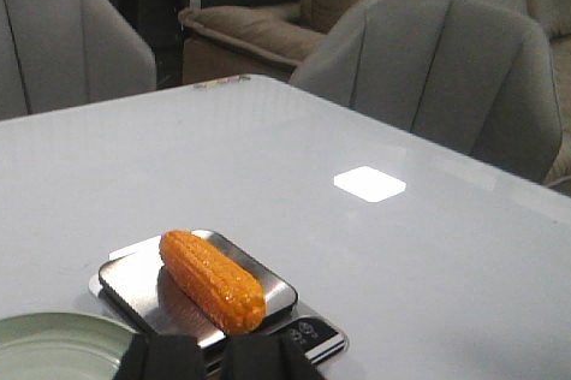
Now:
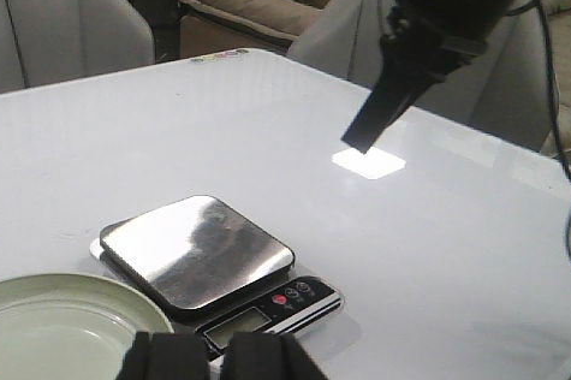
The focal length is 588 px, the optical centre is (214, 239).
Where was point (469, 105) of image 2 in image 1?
[472, 134]
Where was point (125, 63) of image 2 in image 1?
[128, 88]
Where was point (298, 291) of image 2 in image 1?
[301, 332]
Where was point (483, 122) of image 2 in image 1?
[486, 150]
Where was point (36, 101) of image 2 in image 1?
[38, 128]
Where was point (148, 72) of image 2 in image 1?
[150, 99]
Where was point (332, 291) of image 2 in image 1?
[335, 333]
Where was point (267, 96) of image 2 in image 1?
[269, 124]
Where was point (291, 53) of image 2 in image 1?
[294, 79]
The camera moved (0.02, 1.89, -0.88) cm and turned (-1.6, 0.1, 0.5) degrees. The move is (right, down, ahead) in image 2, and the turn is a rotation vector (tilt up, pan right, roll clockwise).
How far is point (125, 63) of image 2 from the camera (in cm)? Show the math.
In image 1: (128, 88)
Lens distortion: small
Without the rotation = (128, 88) rotated by (1.6, -0.1, -0.5) degrees = (125, 71)
Parallax in y = 71 − 63 = 8 px, too small to triangulate
Depth ≈ 122.8 cm
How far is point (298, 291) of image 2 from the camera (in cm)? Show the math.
In image 1: (301, 332)
Lens distortion: small
Without the rotation = (301, 332) rotated by (1.6, -0.1, -0.5) degrees = (300, 314)
Parallax in y = 314 − 291 = 23 px
Pixels from centre = 314 − 239 = 75 px
Depth = (focal length × move down − pixels from centre × move ahead) / parallax = (588 × 1.89 − 75 × (-0.88)) / 23 = (1111.32 − (-66)) / 23 = 1177.32 / 23 = 51.2 cm
